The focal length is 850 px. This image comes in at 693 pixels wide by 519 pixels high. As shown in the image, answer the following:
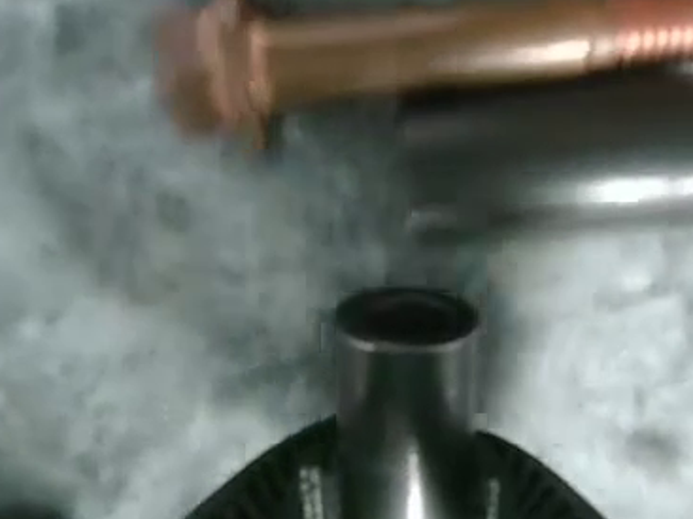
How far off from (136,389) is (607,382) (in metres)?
0.068

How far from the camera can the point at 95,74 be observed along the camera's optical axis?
111mm

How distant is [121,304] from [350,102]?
44mm

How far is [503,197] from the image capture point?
95 millimetres

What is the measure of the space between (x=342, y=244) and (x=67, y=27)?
0.042 m

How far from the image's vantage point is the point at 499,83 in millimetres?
96

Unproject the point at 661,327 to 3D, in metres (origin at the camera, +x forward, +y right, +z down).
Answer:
(0.114, 0.044, 0.009)

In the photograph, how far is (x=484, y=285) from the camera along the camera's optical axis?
0.115 metres

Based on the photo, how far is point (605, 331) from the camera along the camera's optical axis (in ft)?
0.378

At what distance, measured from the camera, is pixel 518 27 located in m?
0.094

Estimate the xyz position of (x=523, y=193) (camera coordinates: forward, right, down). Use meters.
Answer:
(0.095, 0.020, -0.008)

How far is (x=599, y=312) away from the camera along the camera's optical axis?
0.114m

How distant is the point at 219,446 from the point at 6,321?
0.035 metres

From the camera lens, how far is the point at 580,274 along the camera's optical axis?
0.369 feet

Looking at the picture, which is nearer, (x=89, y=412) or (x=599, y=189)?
(x=599, y=189)

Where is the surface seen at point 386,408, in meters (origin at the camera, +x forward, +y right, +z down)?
(0.100, 0.005, 0.018)

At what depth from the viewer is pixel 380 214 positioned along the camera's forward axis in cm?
11.3

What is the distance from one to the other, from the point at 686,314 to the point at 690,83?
35mm

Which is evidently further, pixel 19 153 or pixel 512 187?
pixel 19 153

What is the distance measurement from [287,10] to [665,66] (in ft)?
0.147

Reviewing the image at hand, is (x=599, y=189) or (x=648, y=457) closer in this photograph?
(x=599, y=189)
